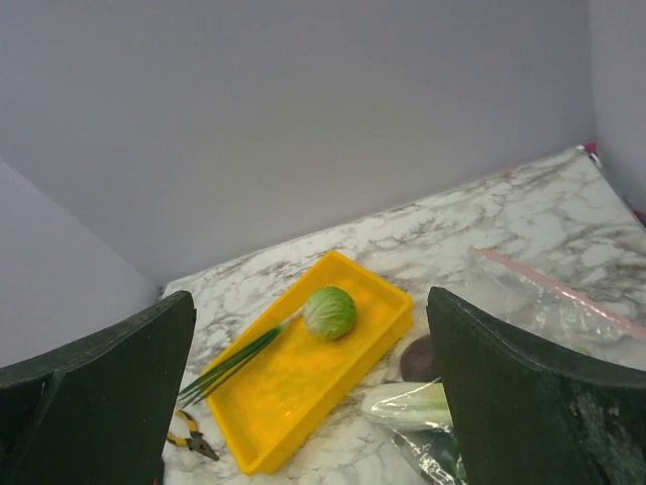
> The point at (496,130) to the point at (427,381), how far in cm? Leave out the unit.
53.3
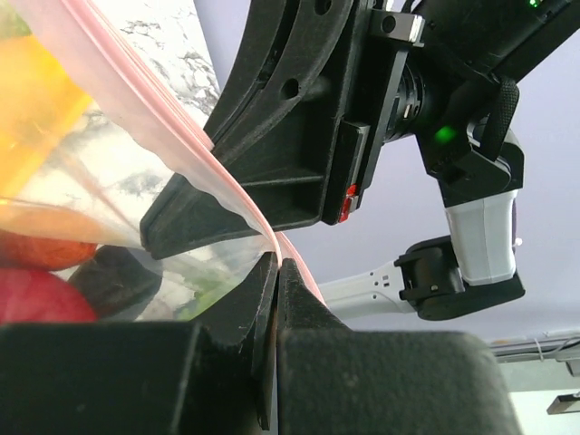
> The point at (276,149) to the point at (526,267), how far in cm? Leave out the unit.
72.9
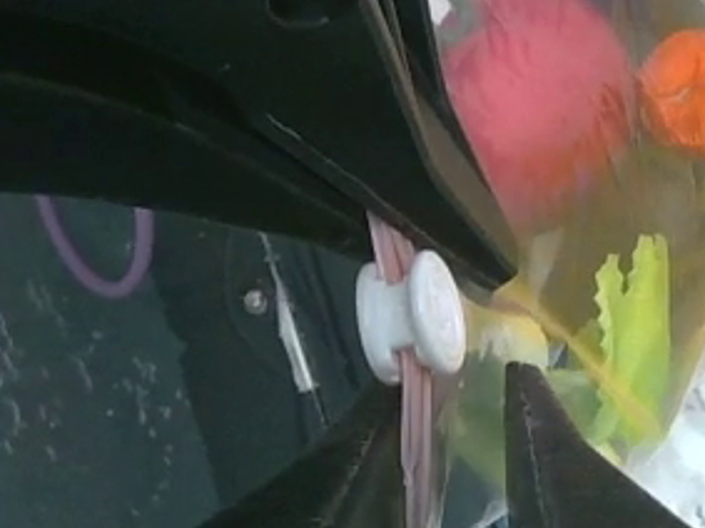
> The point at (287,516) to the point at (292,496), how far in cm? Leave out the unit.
0.5
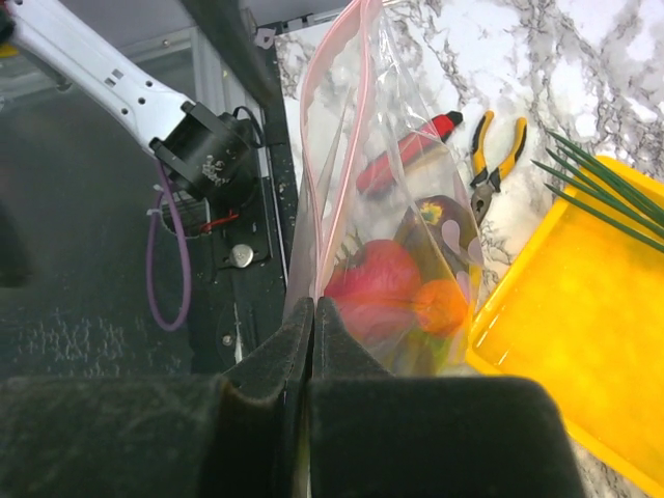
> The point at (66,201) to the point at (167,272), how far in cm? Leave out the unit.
19.5
